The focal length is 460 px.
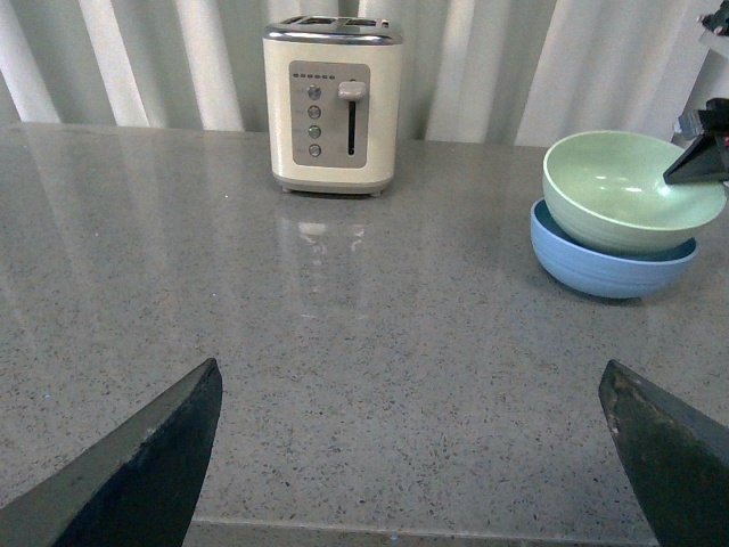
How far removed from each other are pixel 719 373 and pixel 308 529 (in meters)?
0.297

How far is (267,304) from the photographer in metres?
0.368

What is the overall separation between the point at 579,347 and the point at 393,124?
1.014 feet

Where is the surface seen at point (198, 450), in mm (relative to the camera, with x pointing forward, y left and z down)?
(88, 32, 33)

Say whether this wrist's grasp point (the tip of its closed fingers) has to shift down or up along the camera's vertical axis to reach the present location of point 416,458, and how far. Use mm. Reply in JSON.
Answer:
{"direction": "down", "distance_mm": 76}

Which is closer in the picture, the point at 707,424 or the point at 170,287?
the point at 707,424

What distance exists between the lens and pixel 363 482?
0.770 feet

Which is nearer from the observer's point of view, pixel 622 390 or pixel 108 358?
pixel 622 390

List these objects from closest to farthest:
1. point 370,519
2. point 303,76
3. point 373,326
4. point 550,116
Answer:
point 370,519
point 373,326
point 303,76
point 550,116

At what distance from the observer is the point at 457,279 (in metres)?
0.409

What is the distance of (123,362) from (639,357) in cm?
36.2

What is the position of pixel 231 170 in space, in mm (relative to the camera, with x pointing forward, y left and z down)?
(636, 185, -154)

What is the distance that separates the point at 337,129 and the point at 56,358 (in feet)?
1.104

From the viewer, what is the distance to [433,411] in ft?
0.906

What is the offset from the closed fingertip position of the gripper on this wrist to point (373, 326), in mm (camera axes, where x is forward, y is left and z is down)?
(247, 2, 14)

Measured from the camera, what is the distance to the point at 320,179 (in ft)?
1.724

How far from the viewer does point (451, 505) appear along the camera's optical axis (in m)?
0.225

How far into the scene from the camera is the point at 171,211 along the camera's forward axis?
1.690 ft

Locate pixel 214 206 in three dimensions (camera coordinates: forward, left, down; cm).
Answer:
(52.8, 17.4, -8.5)

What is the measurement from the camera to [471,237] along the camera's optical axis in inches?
18.97

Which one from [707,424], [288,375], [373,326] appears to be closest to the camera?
[707,424]

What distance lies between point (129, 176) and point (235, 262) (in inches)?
11.63

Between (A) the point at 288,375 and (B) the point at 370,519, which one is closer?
(B) the point at 370,519

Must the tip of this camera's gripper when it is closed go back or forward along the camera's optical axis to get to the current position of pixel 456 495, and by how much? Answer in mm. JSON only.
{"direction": "forward", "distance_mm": 128}

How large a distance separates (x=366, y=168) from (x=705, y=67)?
2.001ft

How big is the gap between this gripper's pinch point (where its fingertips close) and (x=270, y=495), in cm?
16.2

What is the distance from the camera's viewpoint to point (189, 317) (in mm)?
350
